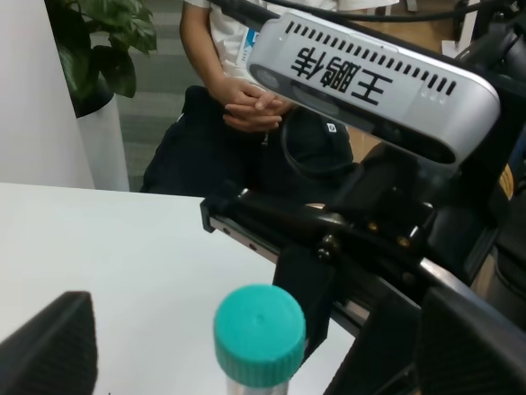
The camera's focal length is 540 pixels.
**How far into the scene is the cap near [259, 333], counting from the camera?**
~4.9 inches

